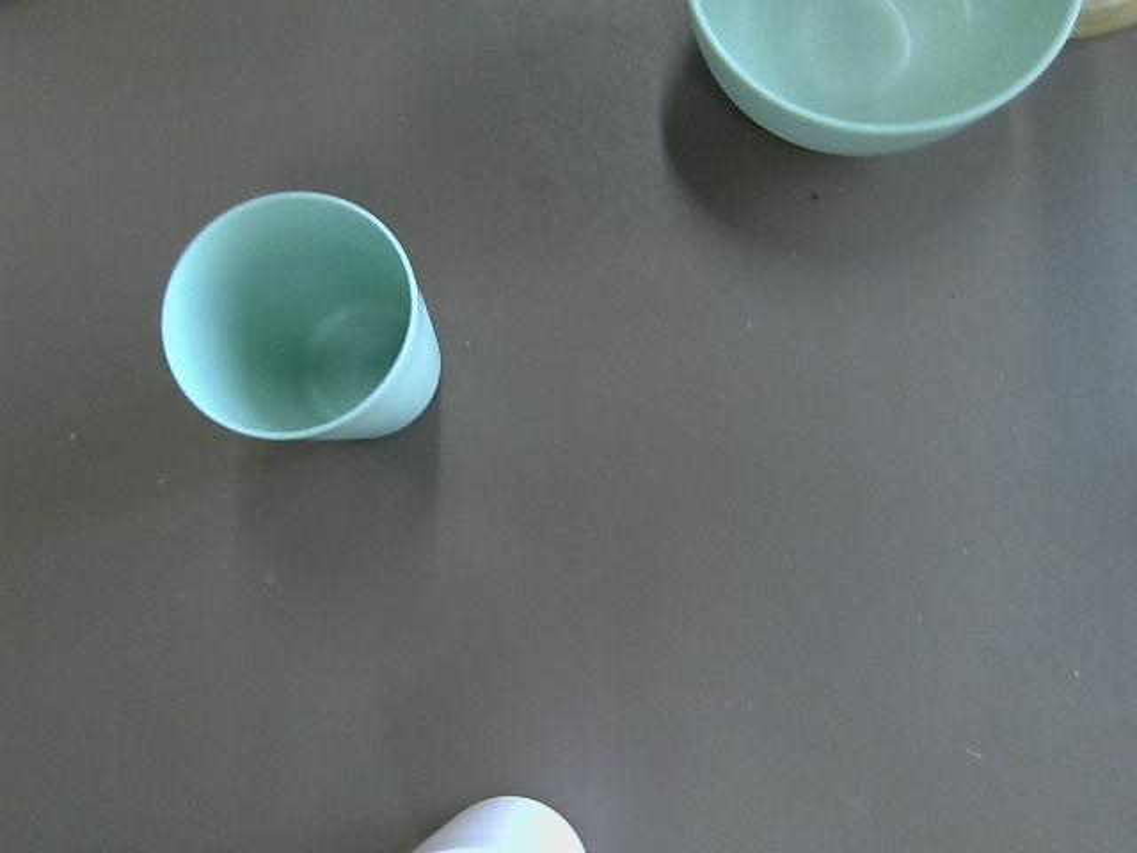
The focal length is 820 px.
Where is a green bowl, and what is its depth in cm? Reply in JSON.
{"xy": [862, 79], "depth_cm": 32.2}
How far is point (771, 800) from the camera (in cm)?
29.5
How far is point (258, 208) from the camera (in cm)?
25.1
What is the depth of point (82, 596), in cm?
31.9
